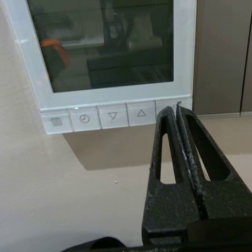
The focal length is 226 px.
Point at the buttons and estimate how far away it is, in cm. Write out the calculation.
Location: (115, 116)
Endpoints: (99, 118), (127, 114)
Span in the image = sqrt((127 - 99)**2 + (118 - 114)**2) = 28 px
Real span ~ 1.5 cm
Distance from the camera = focal length * real span / span in the image = 226 * 1.5 / 28 = 12.1 cm
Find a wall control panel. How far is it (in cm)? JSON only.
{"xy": [41, 76], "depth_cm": 11.0}
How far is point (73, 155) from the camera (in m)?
0.16
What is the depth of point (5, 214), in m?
0.18
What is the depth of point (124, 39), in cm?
10.4
